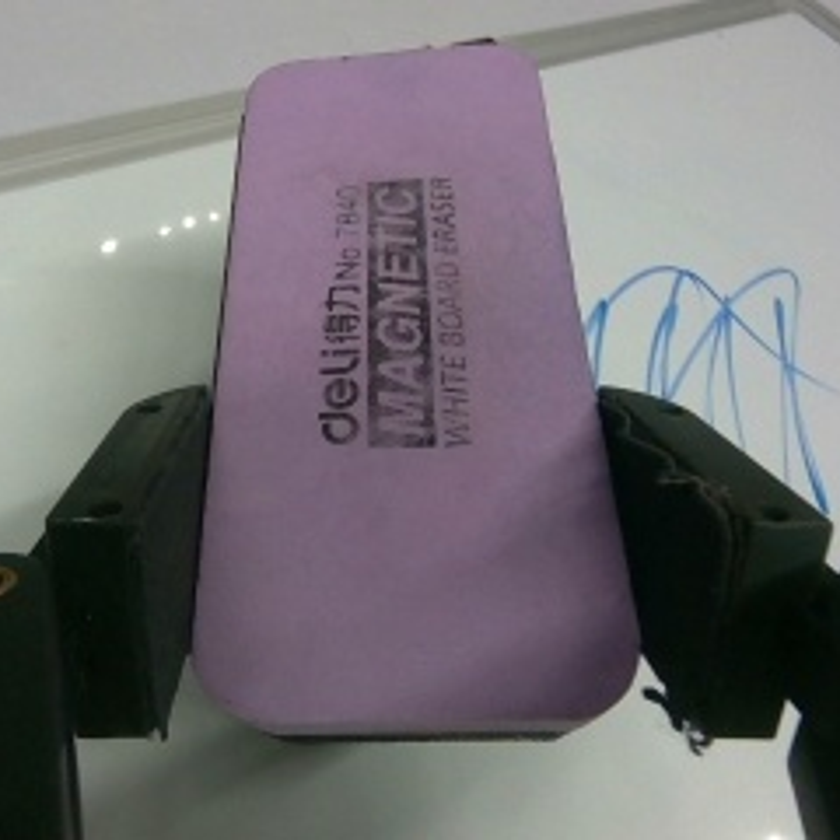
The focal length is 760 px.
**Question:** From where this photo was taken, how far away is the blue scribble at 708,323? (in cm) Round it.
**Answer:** 21 centimeters

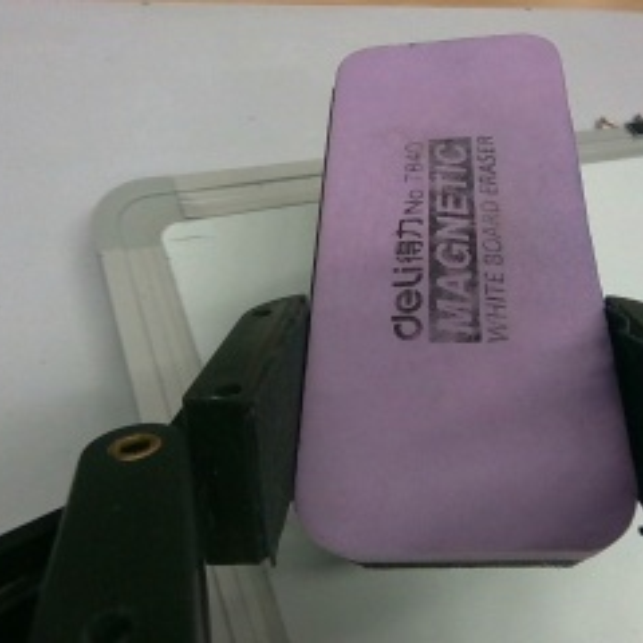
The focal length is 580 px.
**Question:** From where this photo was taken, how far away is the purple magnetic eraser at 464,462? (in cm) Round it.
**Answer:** 8 centimeters

